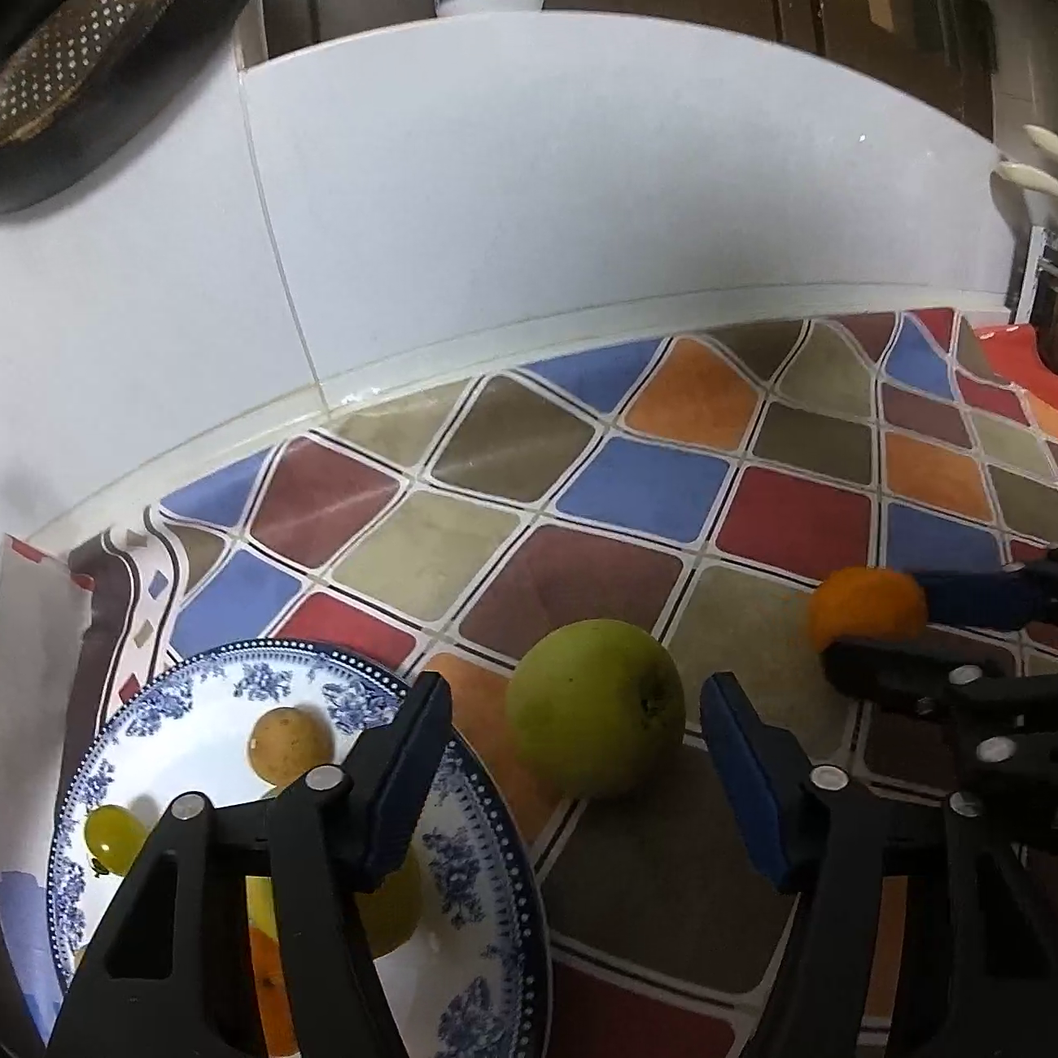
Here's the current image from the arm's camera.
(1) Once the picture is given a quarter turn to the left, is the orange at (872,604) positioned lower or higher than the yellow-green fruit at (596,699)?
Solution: higher
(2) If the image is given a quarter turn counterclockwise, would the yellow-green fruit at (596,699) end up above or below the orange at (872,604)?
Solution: below
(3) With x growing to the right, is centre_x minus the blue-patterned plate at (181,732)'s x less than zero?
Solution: no
